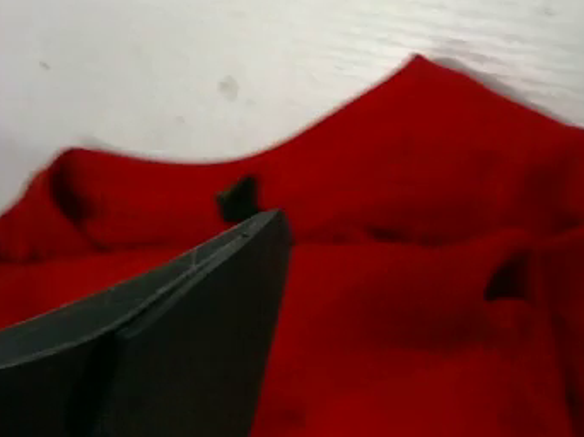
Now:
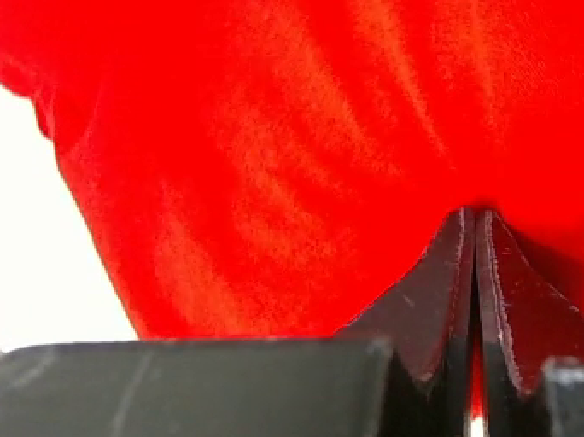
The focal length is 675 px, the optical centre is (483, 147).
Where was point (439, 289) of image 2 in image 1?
on the gripper
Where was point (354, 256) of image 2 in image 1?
out of view
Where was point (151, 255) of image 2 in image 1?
out of view
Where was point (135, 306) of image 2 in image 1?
out of view
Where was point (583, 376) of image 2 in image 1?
on the gripper
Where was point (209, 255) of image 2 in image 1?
out of view
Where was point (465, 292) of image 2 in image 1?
on the gripper
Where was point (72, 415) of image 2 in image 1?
on the gripper
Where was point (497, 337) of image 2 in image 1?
on the gripper
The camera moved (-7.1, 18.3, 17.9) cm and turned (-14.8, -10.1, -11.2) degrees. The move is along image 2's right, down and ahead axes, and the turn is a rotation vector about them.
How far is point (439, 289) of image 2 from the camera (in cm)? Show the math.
In image 1: it moves with the camera, so can't triangulate
Depth ~ 10.0 cm
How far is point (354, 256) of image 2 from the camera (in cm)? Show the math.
In image 1: out of view, so can't triangulate
Depth ~ 16.3 cm
